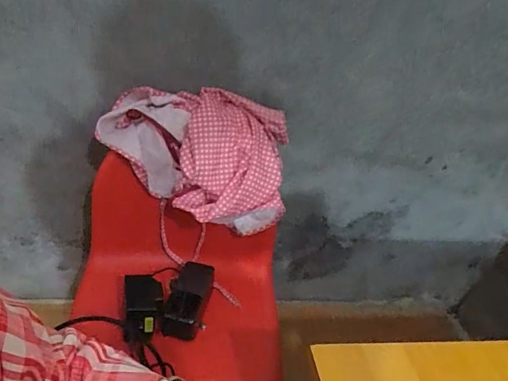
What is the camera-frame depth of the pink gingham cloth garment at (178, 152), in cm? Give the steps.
Edge pixels: (98, 119), (282, 180)
Actual span across the view ≈ 31.6 cm
Span in pixels = √((282 − 98)² + (180 − 119)²) = 194 px
Focal length ≈ 420 px
Depth = focal length × actual span ÷ span in pixels = 420 × 31.6 ÷ 194 = 68.4 cm
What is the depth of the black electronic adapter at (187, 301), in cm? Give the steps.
Edge pixels: (198, 262), (176, 338)
Actual span across the view ≈ 13.1 cm
Span in pixels = √((198 − 176)² + (338 − 262)²) = 79 px
Depth = focal length × actual span ÷ span in pixels = 420 × 13.1 ÷ 79 = 69.6 cm
